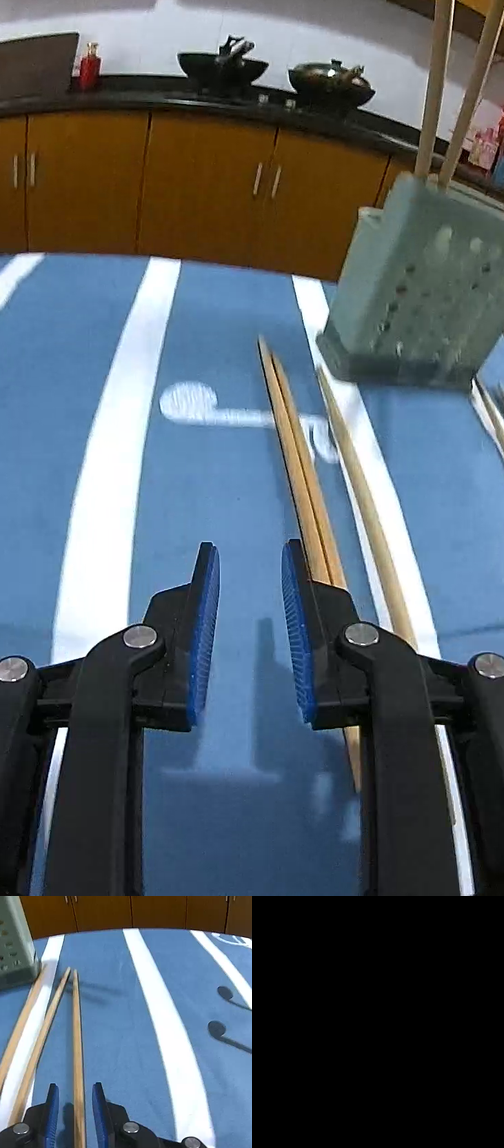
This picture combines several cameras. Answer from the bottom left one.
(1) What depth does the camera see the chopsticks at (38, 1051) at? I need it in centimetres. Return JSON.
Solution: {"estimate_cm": 15.8}
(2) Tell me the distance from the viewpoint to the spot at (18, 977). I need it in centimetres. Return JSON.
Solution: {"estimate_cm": 22.2}
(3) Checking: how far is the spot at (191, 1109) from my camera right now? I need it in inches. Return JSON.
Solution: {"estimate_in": 5.2}
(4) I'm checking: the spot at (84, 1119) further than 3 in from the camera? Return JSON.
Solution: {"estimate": true}
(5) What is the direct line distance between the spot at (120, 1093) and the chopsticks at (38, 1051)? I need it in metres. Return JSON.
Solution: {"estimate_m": 0.077}
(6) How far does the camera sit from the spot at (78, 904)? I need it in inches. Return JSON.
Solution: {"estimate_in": 44.3}
